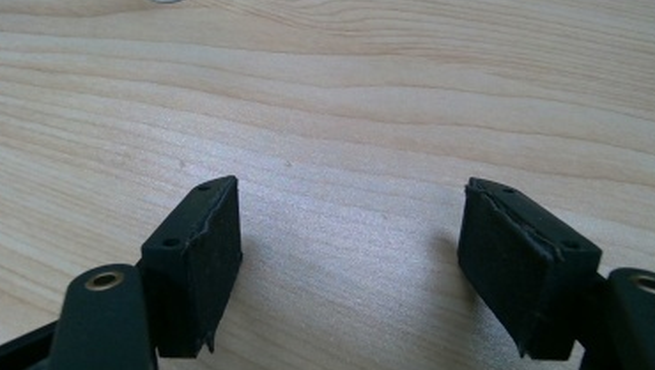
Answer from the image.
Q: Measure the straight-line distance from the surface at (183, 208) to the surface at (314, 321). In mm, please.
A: 45 mm
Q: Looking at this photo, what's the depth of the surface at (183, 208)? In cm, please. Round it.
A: 7 cm
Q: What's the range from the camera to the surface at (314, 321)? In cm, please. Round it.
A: 10 cm
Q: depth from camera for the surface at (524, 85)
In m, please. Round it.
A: 0.14 m
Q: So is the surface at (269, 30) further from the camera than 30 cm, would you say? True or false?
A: False
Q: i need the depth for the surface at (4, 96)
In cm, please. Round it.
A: 13 cm
